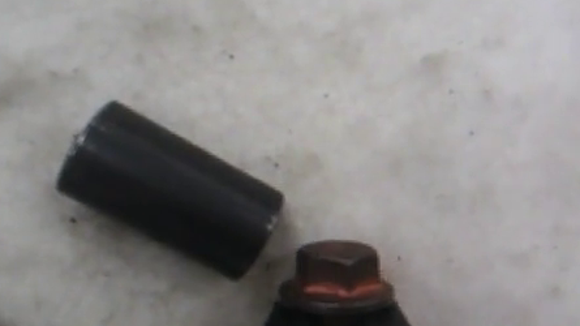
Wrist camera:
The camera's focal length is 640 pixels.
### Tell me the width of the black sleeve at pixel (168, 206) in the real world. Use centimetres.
1.6 cm

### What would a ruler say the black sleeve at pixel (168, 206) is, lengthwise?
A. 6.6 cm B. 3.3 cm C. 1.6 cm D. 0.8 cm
B. 3.3 cm

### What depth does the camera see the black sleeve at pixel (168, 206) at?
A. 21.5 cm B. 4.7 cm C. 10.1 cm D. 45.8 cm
C. 10.1 cm

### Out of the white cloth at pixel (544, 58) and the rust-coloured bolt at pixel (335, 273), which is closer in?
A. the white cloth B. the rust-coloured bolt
B. the rust-coloured bolt

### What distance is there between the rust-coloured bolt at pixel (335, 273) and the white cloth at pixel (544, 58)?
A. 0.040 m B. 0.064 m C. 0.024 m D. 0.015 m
B. 0.064 m

